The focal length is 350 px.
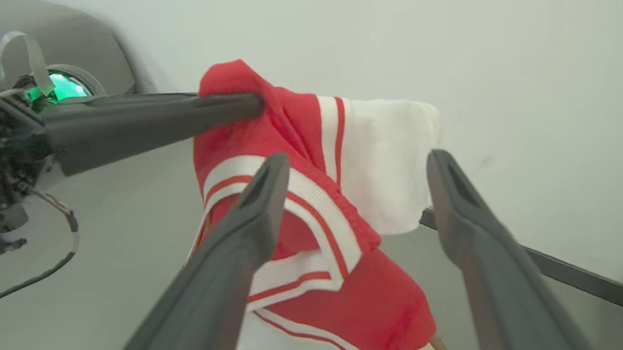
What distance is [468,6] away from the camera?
0.37 meters

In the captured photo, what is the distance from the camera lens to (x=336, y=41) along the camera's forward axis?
50.6 centimetres

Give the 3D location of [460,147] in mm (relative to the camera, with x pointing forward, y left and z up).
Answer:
(482, -213, 39)

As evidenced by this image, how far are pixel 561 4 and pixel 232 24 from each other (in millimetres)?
508

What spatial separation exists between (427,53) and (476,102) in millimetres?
90

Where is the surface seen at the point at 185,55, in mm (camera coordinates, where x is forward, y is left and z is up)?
(768, 275, 261)

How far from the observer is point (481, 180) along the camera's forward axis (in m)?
0.49

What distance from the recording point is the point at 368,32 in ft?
1.53

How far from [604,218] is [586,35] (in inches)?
9.36

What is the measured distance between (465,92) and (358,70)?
16.0 cm

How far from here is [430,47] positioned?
1.388 ft

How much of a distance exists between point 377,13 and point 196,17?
0.40 meters

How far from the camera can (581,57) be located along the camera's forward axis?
32.9 centimetres

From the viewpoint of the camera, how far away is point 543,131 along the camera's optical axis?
0.40 metres

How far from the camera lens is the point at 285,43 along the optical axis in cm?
57.0

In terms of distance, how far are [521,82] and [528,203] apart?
0.18 m

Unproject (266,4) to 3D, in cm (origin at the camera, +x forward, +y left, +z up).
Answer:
(54.6, 7.2, 27.3)

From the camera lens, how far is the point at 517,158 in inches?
17.27
